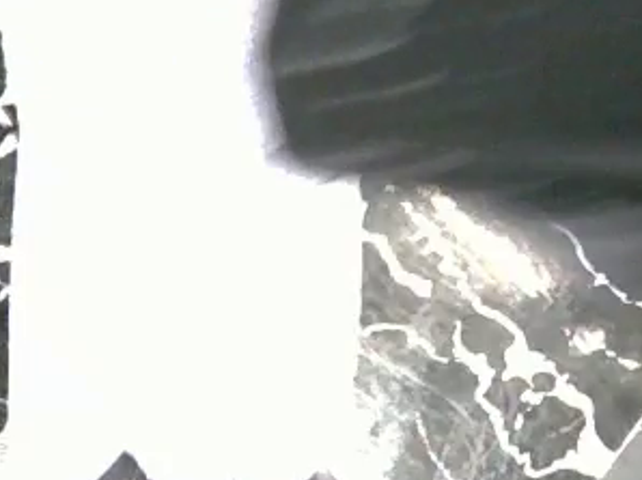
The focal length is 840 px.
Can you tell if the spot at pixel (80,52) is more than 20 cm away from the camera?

No

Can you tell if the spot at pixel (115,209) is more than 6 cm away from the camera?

Yes

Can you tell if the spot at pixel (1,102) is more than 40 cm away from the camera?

No

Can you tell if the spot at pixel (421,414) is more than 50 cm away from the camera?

No

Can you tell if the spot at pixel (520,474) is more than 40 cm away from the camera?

No

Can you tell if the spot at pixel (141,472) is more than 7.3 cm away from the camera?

Yes

